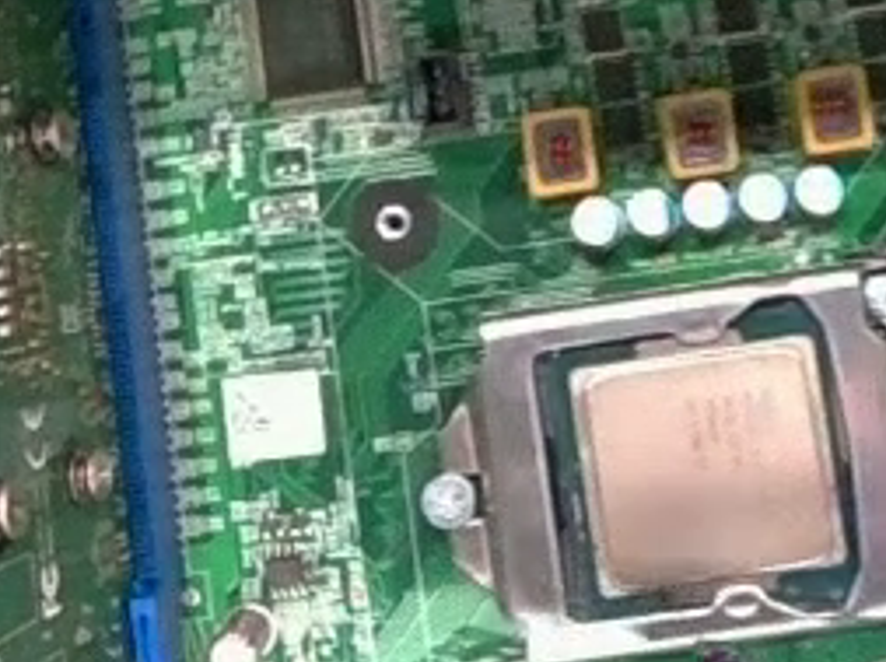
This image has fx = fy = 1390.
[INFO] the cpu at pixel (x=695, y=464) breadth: 1.3 inches
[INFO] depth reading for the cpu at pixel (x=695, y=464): 7.1 inches
